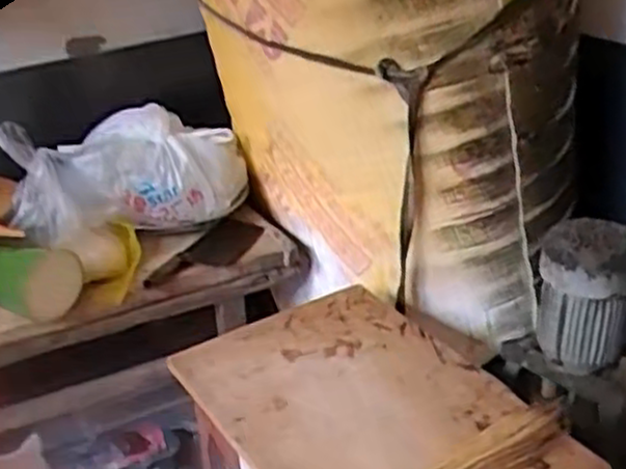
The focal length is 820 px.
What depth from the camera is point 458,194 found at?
1.430 metres

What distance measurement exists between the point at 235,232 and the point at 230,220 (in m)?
0.063

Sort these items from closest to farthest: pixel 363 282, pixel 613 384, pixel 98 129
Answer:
pixel 613 384 → pixel 98 129 → pixel 363 282

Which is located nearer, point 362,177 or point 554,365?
point 554,365

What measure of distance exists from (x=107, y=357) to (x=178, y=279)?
211mm

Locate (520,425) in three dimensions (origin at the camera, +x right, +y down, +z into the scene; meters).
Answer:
(0.273, 0.252, 1.092)

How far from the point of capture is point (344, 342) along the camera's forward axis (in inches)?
52.84

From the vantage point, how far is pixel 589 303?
3.934 feet

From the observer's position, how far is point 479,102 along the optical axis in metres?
1.357

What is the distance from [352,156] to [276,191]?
174 mm

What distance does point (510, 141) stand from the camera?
1.392 metres

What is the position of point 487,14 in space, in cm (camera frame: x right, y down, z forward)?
(27.9, -35.3, 132.6)

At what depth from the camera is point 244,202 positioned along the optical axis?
166.5 cm

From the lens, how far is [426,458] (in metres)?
1.093

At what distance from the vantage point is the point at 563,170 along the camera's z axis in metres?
1.583

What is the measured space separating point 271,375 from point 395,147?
45.8 cm

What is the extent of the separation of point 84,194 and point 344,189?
483mm

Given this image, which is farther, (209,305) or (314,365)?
(209,305)

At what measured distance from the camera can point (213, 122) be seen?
1.566 metres

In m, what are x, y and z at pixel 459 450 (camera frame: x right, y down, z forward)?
(0.189, 0.280, 1.069)

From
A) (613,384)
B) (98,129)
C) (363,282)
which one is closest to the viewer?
(613,384)

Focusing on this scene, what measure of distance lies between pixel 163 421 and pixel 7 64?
2.943 ft

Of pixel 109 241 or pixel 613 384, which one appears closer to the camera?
pixel 613 384
